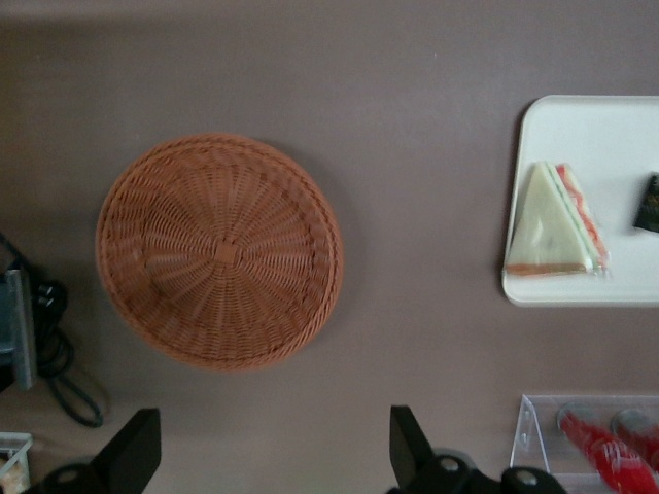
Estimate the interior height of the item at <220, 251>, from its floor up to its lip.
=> 47 millimeters
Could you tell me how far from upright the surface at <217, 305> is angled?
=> 87 deg
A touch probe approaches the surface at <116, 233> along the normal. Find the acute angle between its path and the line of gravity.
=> 57 deg
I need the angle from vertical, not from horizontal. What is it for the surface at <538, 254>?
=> 6 deg
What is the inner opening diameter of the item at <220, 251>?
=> 274 millimeters
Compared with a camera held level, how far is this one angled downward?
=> 75 deg
